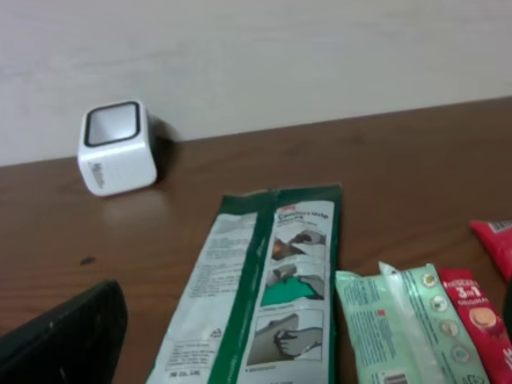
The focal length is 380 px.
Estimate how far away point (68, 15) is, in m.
0.522
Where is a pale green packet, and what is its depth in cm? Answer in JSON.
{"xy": [412, 345], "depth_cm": 24.2}
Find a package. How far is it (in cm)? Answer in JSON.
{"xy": [250, 331], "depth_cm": 26.9}
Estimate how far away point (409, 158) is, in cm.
49.2
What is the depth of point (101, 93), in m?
0.578
